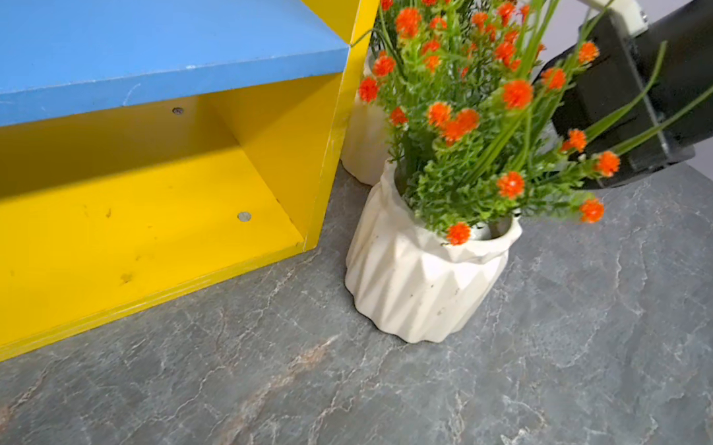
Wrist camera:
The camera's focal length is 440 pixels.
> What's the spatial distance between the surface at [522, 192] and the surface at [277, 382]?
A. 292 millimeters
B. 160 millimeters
B
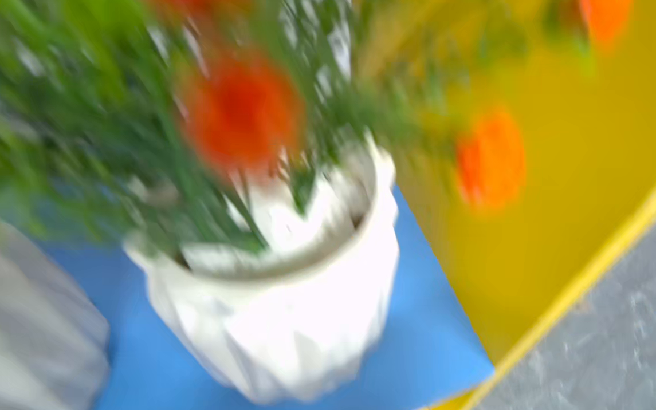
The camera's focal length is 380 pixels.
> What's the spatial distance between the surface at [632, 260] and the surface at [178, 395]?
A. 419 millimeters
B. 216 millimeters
A
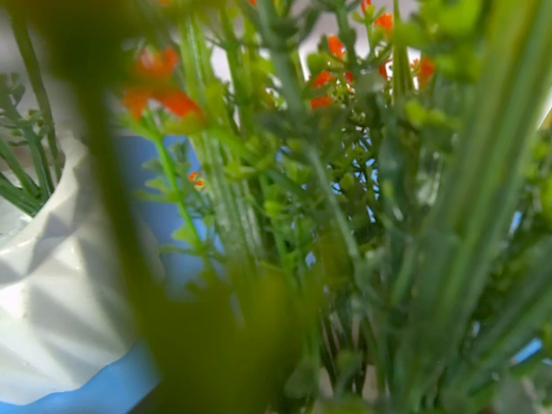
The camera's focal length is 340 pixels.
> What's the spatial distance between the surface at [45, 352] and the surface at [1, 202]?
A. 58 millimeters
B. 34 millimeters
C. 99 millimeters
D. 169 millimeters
A
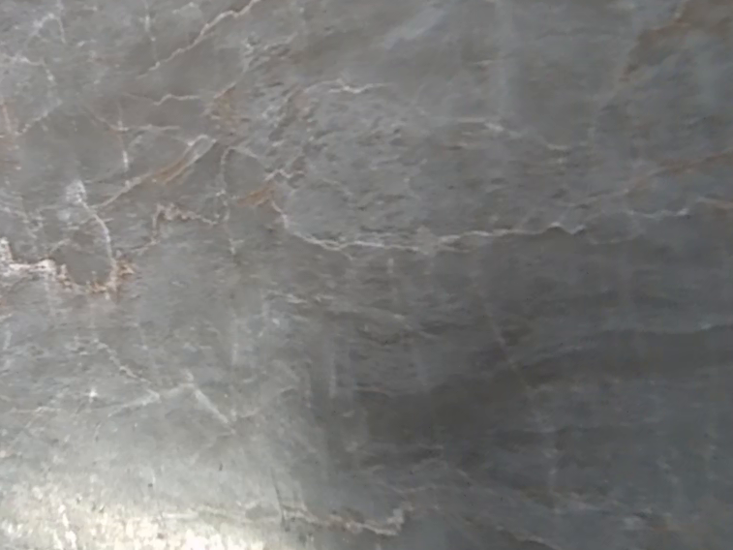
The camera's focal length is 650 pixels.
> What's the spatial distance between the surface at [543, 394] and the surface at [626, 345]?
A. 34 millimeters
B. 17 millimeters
B
